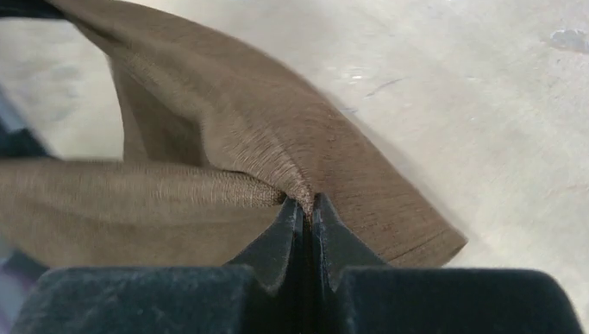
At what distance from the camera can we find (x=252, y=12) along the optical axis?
30.7 centimetres

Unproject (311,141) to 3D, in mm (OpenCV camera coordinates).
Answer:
(7, -10, 153)

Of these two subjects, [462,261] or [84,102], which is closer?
[462,261]

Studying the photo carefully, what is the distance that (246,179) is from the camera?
0.506 ft

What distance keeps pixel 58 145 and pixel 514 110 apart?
42.0 cm

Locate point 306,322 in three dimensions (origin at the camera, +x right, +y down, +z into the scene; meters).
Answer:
(0.003, 0.034, 0.082)

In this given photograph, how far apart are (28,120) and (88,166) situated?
0.978ft

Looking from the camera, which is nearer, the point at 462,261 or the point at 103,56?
the point at 462,261

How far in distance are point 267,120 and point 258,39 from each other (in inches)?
7.13

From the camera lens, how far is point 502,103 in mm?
246

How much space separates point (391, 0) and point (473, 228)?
17.4cm

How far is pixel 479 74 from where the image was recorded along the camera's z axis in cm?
25.0

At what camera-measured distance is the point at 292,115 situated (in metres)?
0.156

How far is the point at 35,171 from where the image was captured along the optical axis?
19.1cm

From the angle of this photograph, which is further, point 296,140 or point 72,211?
point 72,211

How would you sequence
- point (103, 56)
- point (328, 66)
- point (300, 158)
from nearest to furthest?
point (300, 158) → point (328, 66) → point (103, 56)

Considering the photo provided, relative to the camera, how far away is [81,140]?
38.4cm

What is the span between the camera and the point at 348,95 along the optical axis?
28.3 centimetres

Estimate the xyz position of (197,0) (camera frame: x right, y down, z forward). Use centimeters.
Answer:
(-8.4, -14.4, 32.6)

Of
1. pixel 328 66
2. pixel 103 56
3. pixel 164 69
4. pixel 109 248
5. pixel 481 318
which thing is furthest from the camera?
pixel 103 56

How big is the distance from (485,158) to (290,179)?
6.89 inches

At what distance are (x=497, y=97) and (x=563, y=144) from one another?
0.052 metres

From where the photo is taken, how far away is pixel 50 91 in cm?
39.4
